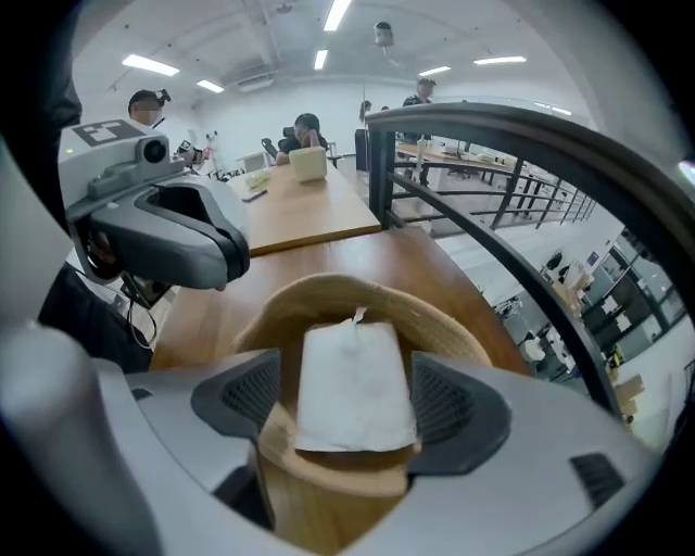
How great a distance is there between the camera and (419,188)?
45.4cm

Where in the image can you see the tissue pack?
(354, 386)

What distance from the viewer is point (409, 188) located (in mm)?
501

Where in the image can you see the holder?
(457, 325)

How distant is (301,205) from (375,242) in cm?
29.7

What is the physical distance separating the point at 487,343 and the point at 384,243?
27.3cm

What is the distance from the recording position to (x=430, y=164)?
30.57 inches

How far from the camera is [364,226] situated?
0.397 metres

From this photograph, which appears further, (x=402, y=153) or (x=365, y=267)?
(x=402, y=153)

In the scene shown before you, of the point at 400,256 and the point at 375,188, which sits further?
the point at 375,188

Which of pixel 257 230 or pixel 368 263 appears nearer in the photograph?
pixel 368 263

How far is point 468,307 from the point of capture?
0.766 ft

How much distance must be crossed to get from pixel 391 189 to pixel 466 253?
115.5 cm

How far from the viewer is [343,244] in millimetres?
367

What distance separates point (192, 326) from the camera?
9.20 inches

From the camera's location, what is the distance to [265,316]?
15.6 cm

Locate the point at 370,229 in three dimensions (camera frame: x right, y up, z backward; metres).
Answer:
(0.071, 0.114, -0.401)

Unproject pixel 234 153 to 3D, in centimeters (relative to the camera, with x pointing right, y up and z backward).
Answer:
(-356.8, 398.4, -406.6)

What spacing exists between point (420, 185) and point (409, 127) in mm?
188
